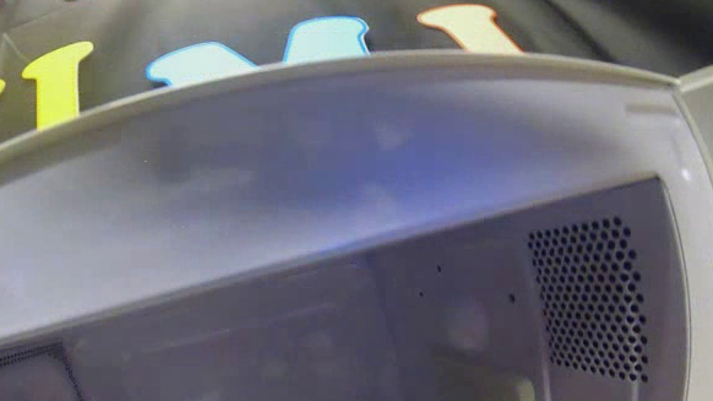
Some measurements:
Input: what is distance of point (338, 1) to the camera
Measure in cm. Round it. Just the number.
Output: 58
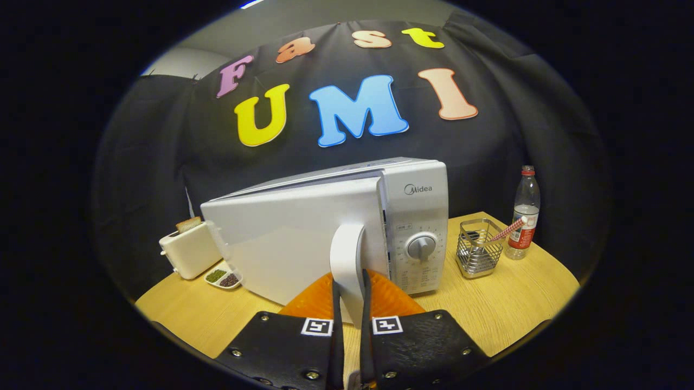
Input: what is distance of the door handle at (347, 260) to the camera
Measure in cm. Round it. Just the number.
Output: 11
